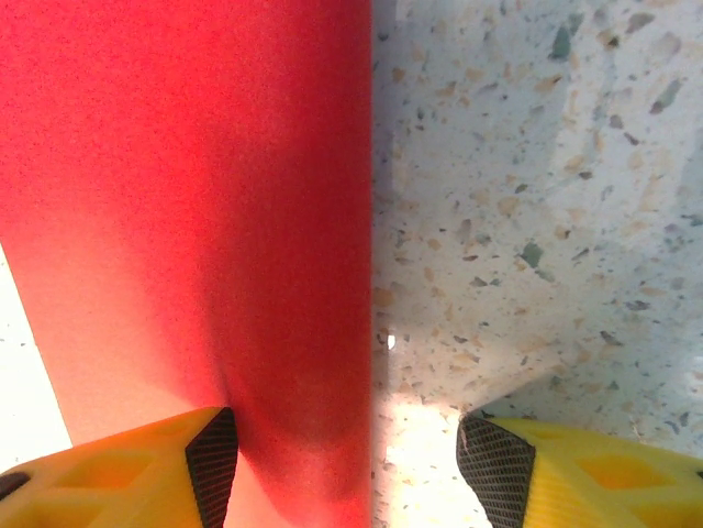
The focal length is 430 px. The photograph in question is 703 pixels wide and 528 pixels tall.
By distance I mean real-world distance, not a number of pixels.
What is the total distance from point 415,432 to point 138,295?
0.07m

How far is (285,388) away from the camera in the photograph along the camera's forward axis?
8.6 centimetres

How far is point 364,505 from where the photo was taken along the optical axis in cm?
10.1

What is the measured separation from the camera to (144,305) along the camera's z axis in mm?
92

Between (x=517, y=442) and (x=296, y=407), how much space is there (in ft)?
0.14

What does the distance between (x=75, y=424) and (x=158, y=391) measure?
0.04 metres

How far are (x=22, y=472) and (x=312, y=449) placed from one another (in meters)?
0.05

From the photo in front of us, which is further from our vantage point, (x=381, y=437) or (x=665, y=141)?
(x=381, y=437)

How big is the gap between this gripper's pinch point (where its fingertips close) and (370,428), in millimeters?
3

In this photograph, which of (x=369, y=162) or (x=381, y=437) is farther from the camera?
(x=381, y=437)

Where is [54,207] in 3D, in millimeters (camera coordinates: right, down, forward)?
(-62, -13, 88)

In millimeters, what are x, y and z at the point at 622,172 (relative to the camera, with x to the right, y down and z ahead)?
(40, -14, 64)

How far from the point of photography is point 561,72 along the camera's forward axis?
6.1 cm

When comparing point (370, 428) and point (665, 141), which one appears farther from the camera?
point (370, 428)

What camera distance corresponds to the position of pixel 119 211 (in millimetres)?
85

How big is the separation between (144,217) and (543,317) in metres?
0.08

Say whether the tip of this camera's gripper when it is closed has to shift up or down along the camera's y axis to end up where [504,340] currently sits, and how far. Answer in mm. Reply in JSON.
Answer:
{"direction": "up", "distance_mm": 21}

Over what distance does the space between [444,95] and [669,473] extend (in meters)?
0.07

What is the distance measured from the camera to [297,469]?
93 mm

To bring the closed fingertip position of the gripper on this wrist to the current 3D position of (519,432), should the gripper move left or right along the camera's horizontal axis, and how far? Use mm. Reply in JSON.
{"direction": "right", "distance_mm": 28}

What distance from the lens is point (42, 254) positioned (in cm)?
9.4

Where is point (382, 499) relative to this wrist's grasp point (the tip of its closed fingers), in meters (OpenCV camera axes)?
(0.006, 0.020, 0.009)

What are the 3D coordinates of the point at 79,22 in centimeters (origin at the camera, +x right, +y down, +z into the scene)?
(-4.6, -4.1, 7.1)

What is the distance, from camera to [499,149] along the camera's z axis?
66 millimetres

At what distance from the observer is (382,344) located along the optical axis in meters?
0.09
